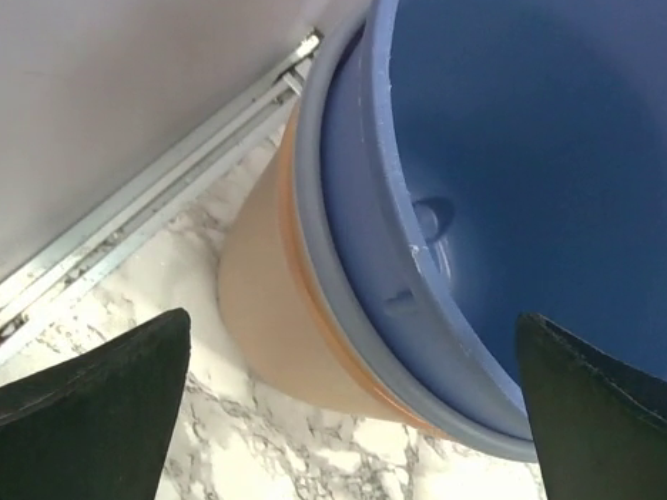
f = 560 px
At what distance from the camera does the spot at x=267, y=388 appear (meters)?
0.470

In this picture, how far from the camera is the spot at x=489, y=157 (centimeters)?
39.1

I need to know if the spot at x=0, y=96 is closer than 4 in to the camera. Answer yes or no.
No.

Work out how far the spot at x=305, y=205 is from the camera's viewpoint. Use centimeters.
21.4

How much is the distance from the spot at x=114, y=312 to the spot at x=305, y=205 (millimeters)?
283

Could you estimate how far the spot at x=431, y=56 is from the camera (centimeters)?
32.0

